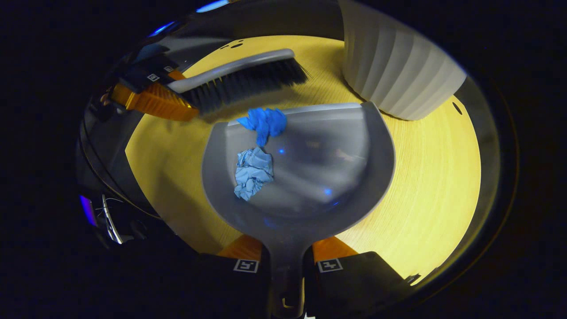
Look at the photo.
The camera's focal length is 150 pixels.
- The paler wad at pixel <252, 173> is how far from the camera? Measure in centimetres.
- 15.3cm
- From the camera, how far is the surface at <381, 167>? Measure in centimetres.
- 11.0cm
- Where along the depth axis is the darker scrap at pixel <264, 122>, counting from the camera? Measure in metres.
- 0.160m
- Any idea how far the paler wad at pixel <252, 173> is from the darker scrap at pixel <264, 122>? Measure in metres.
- 0.069m
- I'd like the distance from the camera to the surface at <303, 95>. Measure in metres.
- 0.185m
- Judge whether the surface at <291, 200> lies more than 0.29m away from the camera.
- no
